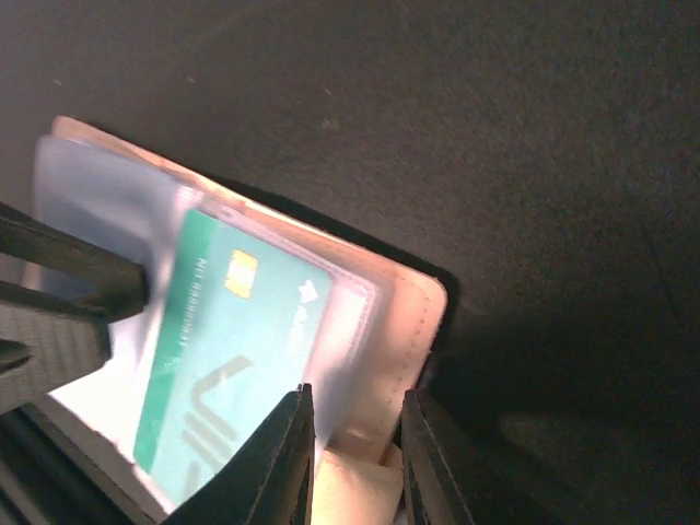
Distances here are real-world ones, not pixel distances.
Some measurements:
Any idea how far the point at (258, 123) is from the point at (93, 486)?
16.6 centimetres
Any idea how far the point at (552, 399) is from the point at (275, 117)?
9.6 centimetres
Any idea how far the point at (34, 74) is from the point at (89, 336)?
14.1 centimetres
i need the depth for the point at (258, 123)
12.0 centimetres
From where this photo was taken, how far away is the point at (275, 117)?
11.7 centimetres
